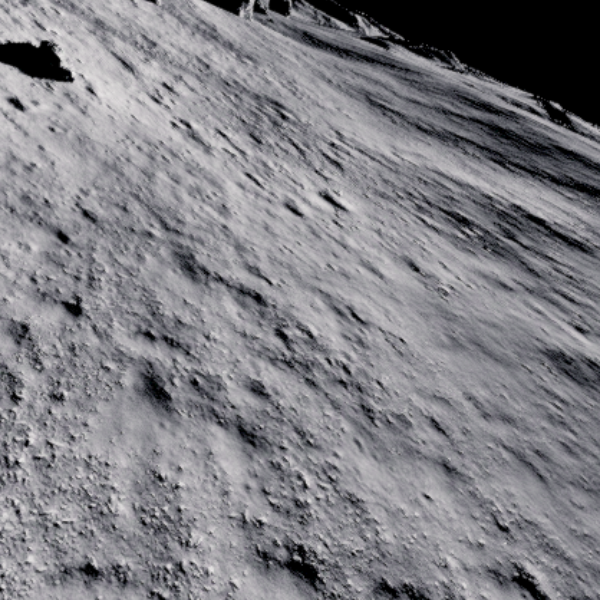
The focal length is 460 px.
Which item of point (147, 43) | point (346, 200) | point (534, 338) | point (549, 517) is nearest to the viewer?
point (549, 517)

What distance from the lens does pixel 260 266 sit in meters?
12.6

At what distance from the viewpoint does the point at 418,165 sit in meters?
31.9

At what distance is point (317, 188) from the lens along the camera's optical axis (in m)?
19.7

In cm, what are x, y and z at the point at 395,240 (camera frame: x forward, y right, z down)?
(1862, 395, -247)

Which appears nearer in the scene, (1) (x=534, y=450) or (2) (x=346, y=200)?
(1) (x=534, y=450)

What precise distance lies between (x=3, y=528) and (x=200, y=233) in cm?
836

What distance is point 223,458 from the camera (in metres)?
7.48

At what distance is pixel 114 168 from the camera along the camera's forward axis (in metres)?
13.2

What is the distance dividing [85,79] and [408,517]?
1824 cm

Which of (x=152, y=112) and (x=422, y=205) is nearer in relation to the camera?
(x=152, y=112)

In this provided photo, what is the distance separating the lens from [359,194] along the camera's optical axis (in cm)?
2164

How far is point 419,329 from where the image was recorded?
13.5 metres

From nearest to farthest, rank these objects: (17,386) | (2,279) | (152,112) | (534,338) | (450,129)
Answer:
(17,386) < (2,279) < (534,338) < (152,112) < (450,129)

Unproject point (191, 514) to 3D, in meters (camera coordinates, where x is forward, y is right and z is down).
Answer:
(6.58, -1.50, 2.99)

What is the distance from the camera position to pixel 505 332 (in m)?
15.5

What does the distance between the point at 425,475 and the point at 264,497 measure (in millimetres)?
3426

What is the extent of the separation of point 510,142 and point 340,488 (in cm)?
5680

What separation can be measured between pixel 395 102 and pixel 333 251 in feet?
142

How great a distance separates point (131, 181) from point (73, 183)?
171 cm

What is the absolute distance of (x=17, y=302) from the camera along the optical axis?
26.7 feet

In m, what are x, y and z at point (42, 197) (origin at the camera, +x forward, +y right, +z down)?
(10.65, -5.79, -2.34)

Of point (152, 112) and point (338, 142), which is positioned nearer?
point (152, 112)
